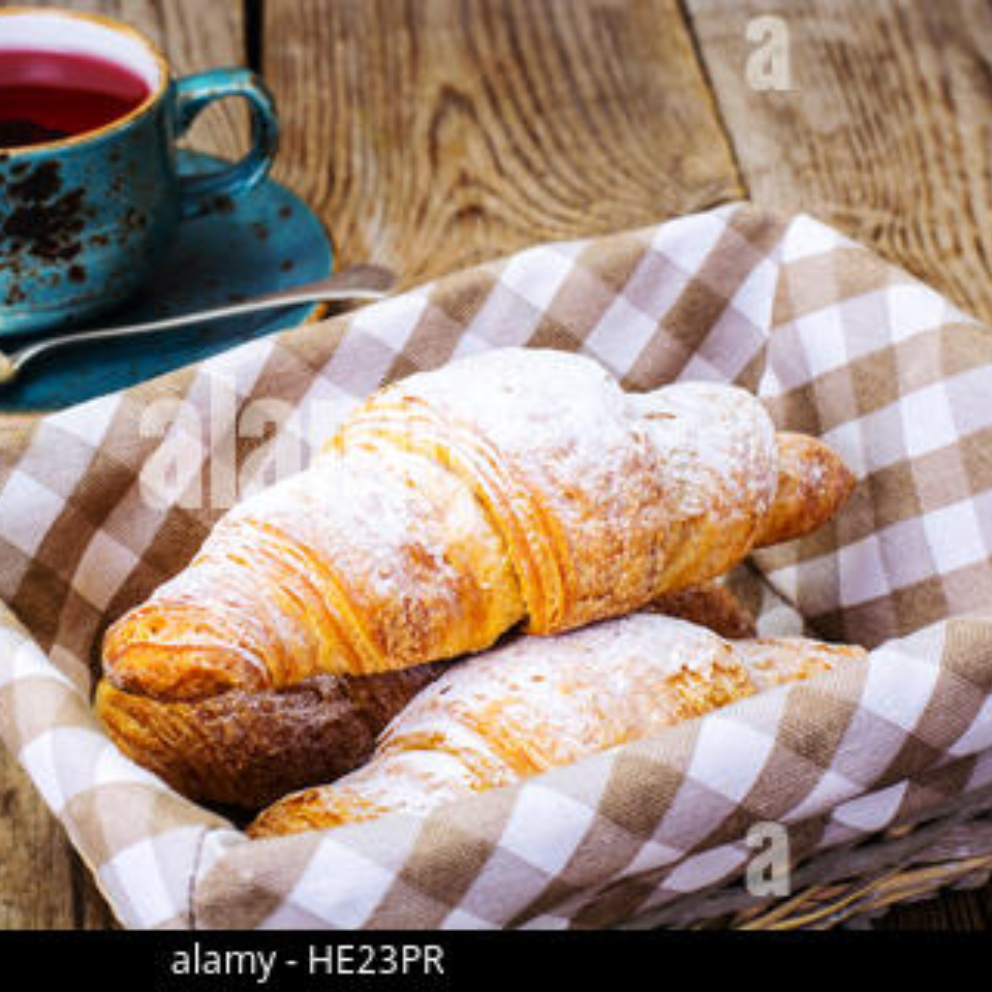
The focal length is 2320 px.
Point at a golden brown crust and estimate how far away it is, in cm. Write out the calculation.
Location: (475, 525)
Edges: (103, 643), (829, 451)
Span in pixels = sqrt((829 - 103)^2 + (643 - 451)^2) = 751 px
True span ≈ 14.5 cm
Depth = focal length * true span / span in pixels = 2320 * 14.5 / 751 = 44.8 cm
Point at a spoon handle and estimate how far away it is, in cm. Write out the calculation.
Location: (268, 302)
Edges: (13, 354), (395, 277)
Span in pixels = sqrt((395 - 13)^2 + (354 - 277)^2) = 390 px
True span ≈ 9.6 cm
Depth = focal length * true span / span in pixels = 2320 * 9.6 / 390 = 57.1 cm
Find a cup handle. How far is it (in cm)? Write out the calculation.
Location: (261, 134)
Edges: (206, 212), (230, 69)
Span in pixels = sqrt((230 - 206)^2 + (212 - 69)^2) = 145 px
True span ≈ 3.7 cm
Depth = focal length * true span / span in pixels = 2320 * 3.7 / 145 = 59.2 cm
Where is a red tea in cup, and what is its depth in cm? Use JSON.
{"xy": [1, 97], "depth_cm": 57.8}
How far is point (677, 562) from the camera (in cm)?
46.0
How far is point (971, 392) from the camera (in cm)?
49.6
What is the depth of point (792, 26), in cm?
72.4
